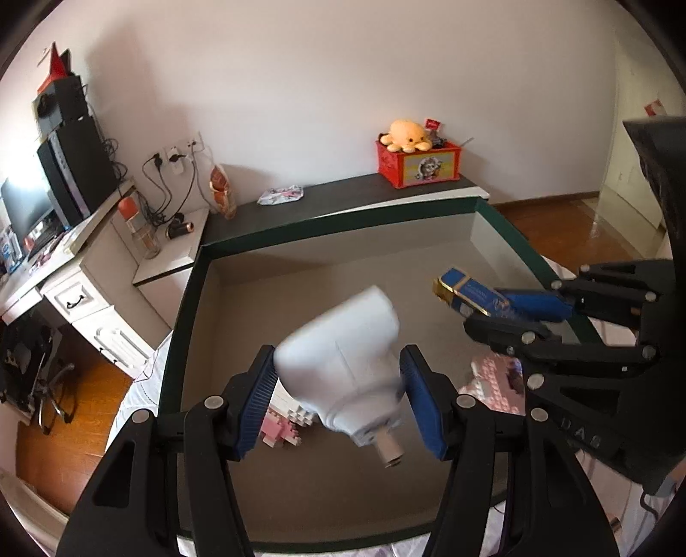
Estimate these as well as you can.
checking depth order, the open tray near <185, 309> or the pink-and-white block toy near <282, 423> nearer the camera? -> The pink-and-white block toy
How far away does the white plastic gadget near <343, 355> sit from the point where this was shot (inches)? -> Approximately 3.7in
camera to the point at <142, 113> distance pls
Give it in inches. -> Approximately 26.7in
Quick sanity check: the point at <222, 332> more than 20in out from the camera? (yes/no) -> No
